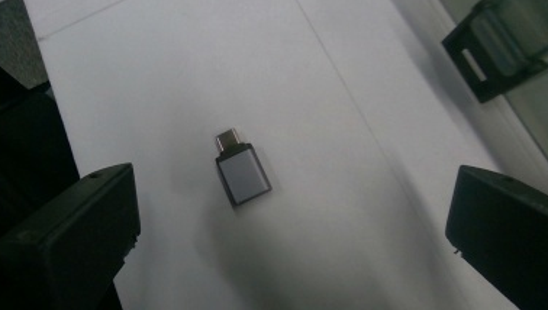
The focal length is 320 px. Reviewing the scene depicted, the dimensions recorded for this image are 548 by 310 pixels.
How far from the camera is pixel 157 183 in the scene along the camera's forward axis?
118 mm

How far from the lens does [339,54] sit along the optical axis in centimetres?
12.4

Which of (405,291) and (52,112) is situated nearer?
(405,291)

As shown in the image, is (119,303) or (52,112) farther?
(52,112)

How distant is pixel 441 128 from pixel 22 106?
0.232m

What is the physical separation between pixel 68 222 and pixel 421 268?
105mm

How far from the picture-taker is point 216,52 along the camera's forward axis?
12.7 centimetres

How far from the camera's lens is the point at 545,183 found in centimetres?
11.0

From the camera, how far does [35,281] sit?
5.3 centimetres

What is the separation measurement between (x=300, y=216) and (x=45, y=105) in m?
0.175

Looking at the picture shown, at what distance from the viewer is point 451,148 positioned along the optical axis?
0.378 ft

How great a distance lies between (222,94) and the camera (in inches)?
4.87

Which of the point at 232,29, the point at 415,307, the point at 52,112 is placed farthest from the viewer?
the point at 52,112

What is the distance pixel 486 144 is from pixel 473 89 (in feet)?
0.068

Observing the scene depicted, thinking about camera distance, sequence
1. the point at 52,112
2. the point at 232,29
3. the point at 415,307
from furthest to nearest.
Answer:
the point at 52,112 > the point at 232,29 > the point at 415,307

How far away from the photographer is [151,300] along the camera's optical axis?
0.363 ft

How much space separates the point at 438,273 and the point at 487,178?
45 millimetres

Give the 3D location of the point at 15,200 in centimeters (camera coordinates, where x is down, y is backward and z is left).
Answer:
(2.0, -13.4, 11.5)

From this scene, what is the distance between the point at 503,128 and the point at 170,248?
5.03 inches

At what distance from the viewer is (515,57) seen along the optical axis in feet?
0.300

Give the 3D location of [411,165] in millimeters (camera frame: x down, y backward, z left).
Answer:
(4, -115, -49)

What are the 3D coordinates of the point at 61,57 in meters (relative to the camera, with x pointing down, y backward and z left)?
(-0.042, -0.131, 0.091)

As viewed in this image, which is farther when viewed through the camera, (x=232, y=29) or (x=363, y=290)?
(x=232, y=29)
